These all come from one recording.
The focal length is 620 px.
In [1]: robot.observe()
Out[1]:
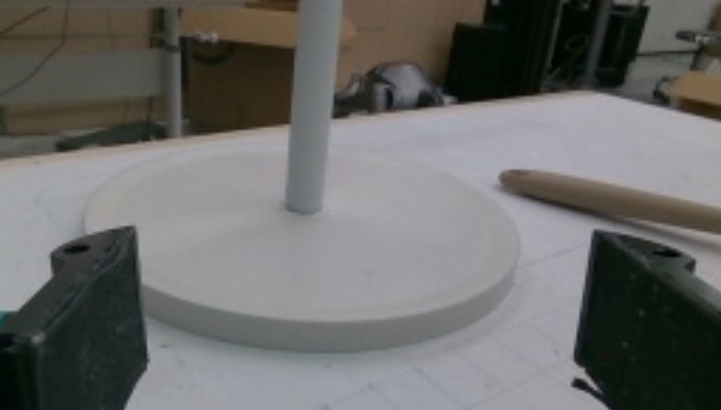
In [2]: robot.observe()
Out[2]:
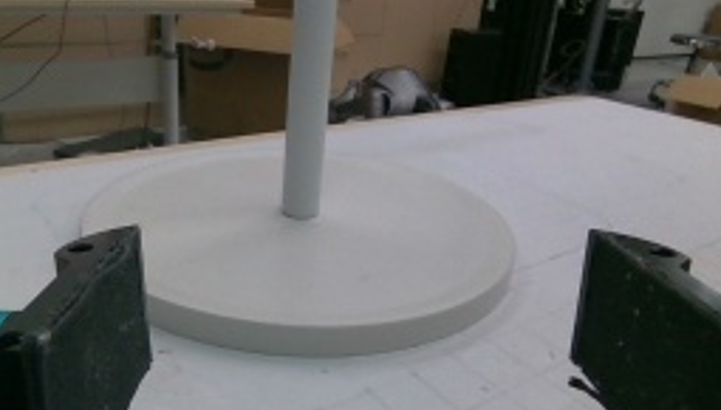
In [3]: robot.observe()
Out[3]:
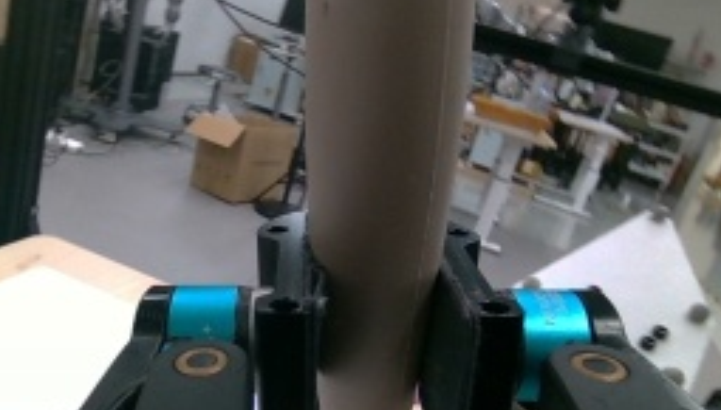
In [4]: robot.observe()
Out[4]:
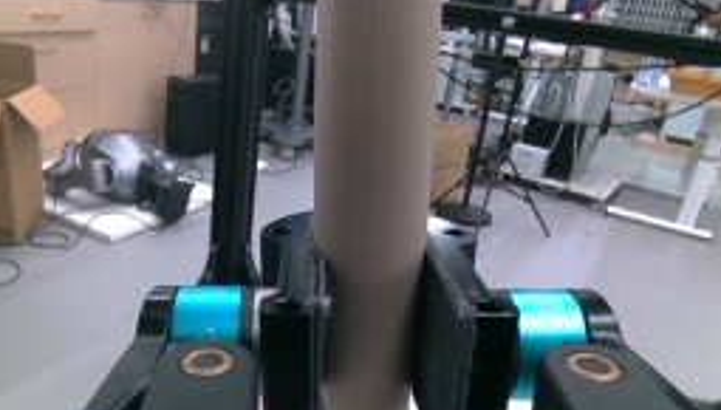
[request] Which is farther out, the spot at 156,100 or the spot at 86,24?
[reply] The spot at 156,100
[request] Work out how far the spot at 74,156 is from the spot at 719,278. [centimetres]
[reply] Approximately 280.1 cm
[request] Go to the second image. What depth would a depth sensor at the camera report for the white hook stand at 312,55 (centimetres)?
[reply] Approximately 27.4 cm
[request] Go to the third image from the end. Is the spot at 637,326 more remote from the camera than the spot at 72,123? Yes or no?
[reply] No
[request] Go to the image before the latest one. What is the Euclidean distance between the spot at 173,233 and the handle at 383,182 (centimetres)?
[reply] Approximately 241.2 cm
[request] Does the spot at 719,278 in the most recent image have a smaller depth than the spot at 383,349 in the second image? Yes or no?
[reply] No
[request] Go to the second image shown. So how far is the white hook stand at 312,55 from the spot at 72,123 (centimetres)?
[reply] Approximately 236.6 cm
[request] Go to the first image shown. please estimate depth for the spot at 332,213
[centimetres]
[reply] Approximately 30.6 cm
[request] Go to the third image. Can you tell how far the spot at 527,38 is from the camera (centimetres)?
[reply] Approximately 104.7 cm
